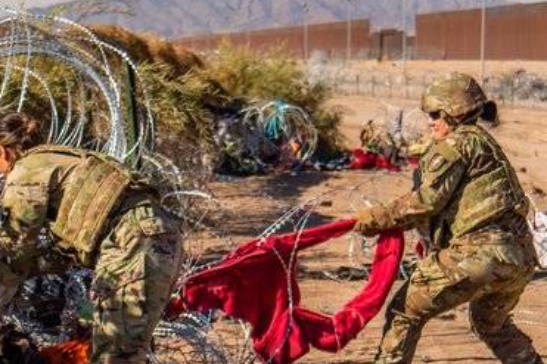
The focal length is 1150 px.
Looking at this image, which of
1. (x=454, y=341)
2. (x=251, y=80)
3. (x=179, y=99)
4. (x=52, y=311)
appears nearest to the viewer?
(x=52, y=311)

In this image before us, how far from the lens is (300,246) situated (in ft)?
21.3

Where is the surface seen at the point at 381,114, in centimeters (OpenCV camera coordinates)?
(318, -200, 3400)

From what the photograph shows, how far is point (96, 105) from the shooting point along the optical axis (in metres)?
11.1

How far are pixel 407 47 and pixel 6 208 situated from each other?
250ft

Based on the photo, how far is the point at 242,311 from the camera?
6168 millimetres

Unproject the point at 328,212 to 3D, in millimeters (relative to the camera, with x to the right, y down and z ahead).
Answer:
(711, 404, 14991)

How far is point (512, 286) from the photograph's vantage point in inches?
236

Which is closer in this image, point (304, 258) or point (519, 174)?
point (304, 258)

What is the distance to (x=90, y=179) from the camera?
4.91 meters

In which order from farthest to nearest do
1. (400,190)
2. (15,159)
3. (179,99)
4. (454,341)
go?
(400,190), (179,99), (454,341), (15,159)

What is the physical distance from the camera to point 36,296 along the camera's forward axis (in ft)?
21.6

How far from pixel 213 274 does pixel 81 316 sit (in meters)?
0.73

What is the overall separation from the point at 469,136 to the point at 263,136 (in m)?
13.7

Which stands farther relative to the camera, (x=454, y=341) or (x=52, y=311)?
(x=454, y=341)

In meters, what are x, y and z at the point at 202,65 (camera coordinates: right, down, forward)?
(-1.29, -2.12, 20.96)

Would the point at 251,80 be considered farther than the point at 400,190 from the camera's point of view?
Yes

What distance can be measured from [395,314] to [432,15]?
71.7m

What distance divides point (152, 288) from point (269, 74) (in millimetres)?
17369

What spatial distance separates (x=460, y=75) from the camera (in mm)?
5986

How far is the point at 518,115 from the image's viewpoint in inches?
1290

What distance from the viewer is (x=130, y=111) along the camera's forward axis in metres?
9.22

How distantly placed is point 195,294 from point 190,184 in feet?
21.2
